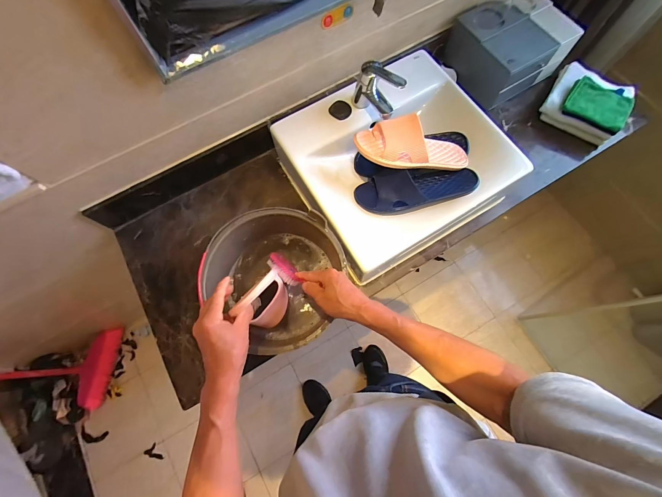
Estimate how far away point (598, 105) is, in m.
0.696
